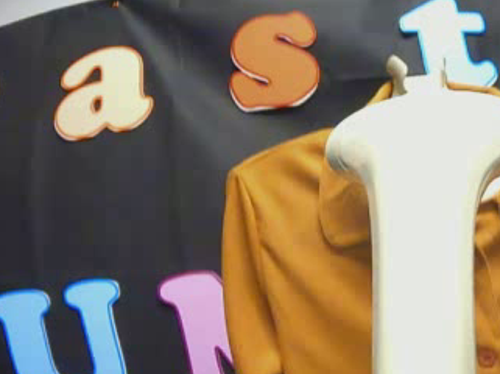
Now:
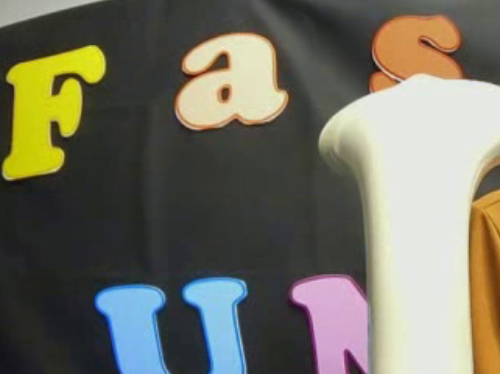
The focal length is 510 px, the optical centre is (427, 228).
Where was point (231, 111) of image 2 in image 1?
[102, 120]
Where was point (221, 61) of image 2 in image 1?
[95, 74]
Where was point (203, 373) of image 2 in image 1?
[88, 373]
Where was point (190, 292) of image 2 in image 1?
[71, 294]
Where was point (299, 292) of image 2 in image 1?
[167, 290]
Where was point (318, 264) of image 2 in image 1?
[185, 263]
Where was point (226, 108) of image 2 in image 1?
[98, 118]
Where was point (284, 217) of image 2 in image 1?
[150, 219]
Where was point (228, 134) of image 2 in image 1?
[100, 143]
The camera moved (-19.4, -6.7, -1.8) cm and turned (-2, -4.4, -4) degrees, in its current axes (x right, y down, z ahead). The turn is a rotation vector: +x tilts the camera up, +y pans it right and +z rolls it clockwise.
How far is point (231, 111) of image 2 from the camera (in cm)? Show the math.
In image 1: (102, 120)
Lens distortion: too large to triangulate
Depth ~ 94.8 cm
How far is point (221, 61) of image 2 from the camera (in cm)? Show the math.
In image 1: (95, 74)
Lens distortion: too large to triangulate
Depth ~ 95.0 cm
